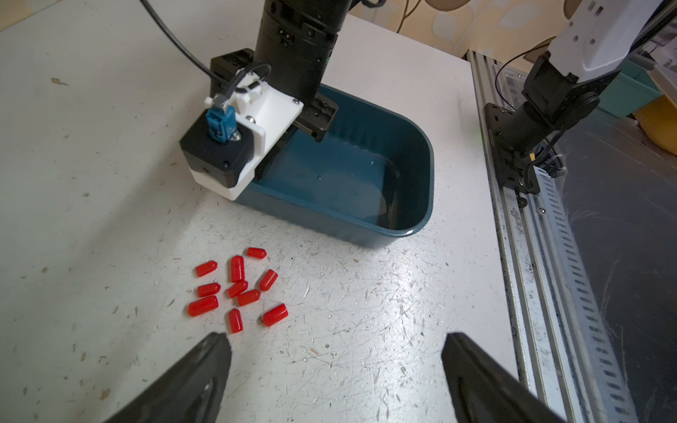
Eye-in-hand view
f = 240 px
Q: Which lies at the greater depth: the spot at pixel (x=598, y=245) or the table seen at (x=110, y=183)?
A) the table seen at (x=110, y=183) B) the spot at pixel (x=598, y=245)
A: B)
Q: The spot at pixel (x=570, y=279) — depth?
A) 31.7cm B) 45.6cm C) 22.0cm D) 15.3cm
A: A)
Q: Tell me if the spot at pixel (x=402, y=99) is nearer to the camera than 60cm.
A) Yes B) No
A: A)
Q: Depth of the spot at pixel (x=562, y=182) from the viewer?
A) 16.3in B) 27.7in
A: A)
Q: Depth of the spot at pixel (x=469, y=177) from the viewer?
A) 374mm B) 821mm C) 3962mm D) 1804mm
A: A)
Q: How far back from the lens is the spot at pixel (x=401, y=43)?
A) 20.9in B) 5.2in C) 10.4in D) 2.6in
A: A)
